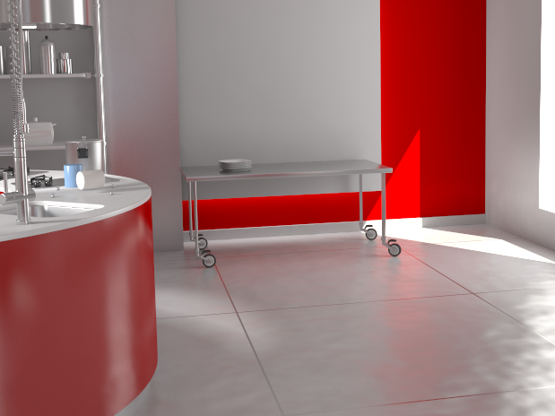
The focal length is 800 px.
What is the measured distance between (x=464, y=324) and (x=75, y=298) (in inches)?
92.4

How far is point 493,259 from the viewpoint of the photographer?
5.91 metres

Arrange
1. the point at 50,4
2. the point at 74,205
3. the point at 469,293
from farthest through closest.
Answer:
the point at 469,293
the point at 50,4
the point at 74,205

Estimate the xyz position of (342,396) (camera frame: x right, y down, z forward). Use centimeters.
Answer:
(28, 81, 347)

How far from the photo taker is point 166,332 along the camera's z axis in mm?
4427

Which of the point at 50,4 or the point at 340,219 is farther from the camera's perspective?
the point at 340,219

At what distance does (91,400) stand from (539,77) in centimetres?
456

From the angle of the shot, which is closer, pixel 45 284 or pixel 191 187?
pixel 45 284

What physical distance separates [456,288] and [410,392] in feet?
5.83

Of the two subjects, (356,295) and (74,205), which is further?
(356,295)

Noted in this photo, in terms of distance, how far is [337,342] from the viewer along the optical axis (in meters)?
4.16

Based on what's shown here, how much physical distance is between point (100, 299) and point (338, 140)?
3949 millimetres

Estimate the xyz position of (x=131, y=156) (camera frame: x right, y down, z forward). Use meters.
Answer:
(-1.15, -0.41, 6.31)

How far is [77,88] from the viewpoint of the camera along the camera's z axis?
623 cm

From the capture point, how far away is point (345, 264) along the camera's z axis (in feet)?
19.4

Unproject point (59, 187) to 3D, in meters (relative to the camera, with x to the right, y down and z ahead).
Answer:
(-1.00, -0.09, 3.68)

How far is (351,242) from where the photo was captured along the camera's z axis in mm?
6653

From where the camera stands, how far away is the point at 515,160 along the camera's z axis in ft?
21.9

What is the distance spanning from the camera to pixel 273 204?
6.96 meters

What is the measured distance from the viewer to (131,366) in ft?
10.6

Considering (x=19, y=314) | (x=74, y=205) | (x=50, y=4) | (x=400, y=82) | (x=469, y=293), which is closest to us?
(x=19, y=314)

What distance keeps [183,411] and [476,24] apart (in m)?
4.95

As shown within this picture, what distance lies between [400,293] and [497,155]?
2492 millimetres
